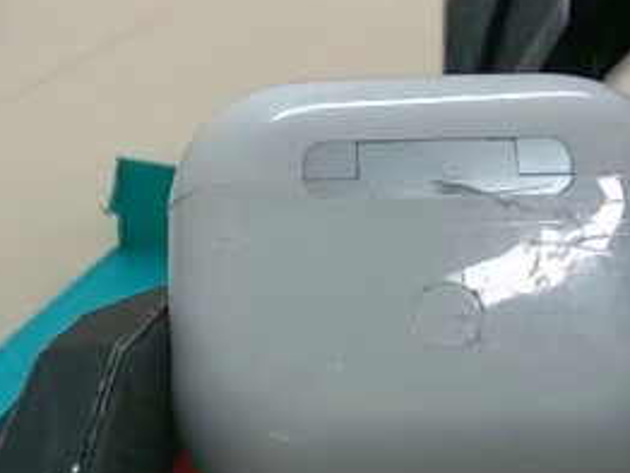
Input: How distant is the point at 260,104 from the point at 378,102 in millimeters? Reply in plain English.
Output: The point at 378,102 and the point at 260,104 sit about 12 millimeters from each other.
Input: distance camera the point at 260,104
(Unit: millimeters) Reply in plain English.
Output: The camera is separated from the point at 260,104 by 96 millimeters.
Input: what depth is the point at 335,255 at
(Unit: millimeters) Reply in plain English.
Output: Relative to the camera, the point at 335,255 sits at a depth of 90 millimeters.
Input: Find the distance between the point at 513,123 and the camera. (Unit: millimeters) Reply in plain English.
Output: The point at 513,123 sits 94 millimeters from the camera.
